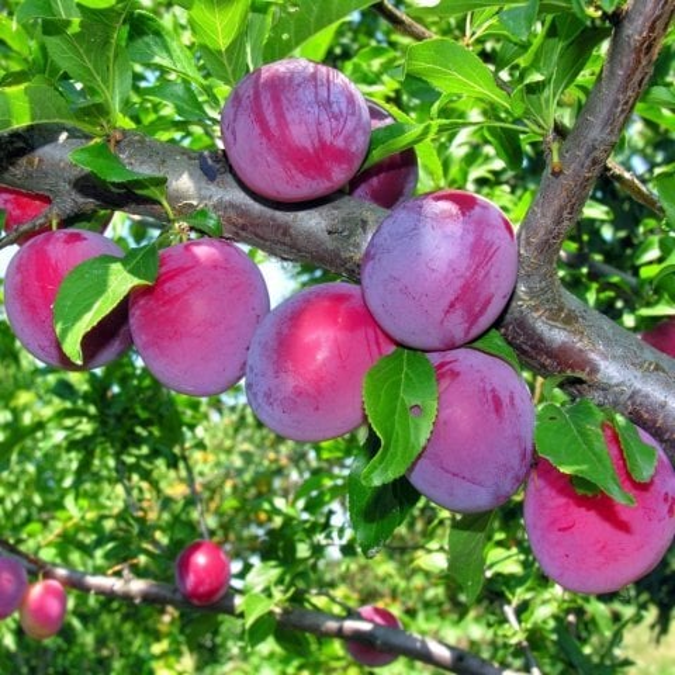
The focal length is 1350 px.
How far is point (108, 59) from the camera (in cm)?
48.1
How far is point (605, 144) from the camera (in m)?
0.401
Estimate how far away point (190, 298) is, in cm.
45.8
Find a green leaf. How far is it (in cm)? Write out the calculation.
Pixel: (400, 411)
Opposite edges: (387, 481), (409, 350)
Apparent size = √((409 − 387)² + (481 − 350)²) = 133 px
Physical size ≈ 4.1 cm
Distance = focal length × physical size / apparent size = 1350 × 4.1 / 133 = 41.6 cm
